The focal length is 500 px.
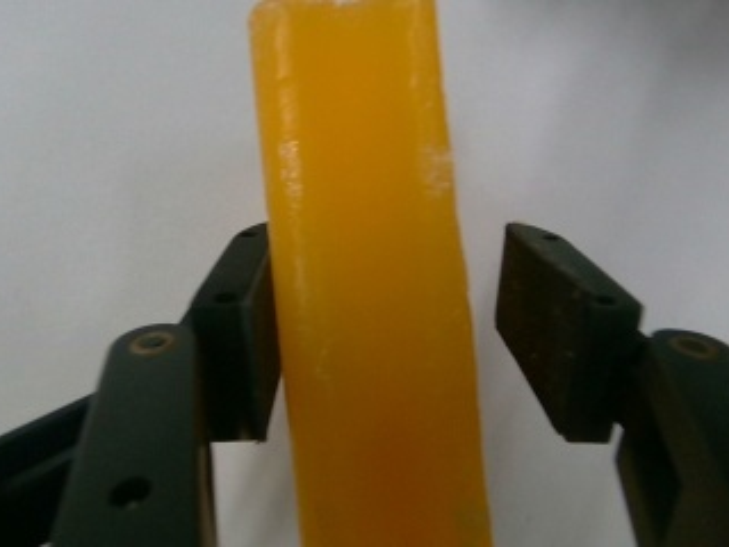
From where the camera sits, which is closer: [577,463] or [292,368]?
[292,368]

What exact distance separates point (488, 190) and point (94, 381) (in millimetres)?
121

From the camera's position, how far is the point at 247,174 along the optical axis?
0.137 metres

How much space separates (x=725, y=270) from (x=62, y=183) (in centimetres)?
18.9

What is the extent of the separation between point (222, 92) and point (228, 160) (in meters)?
0.019

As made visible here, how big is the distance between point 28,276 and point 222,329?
0.299 ft

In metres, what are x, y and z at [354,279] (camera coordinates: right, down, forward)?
(-0.002, 0.001, 0.073)

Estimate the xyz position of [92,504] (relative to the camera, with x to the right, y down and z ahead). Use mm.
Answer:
(-27, 23, 48)

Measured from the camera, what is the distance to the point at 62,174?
0.134 metres

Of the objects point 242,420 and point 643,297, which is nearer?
point 242,420

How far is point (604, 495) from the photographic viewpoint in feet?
0.460

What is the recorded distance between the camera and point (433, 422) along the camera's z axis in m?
0.066

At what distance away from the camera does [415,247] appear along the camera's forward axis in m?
0.073

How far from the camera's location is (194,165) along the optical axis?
5.35 inches

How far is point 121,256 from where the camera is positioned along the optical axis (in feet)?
0.440

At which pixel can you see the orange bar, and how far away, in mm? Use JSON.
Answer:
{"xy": [363, 286], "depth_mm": 73}

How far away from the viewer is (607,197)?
0.467 ft
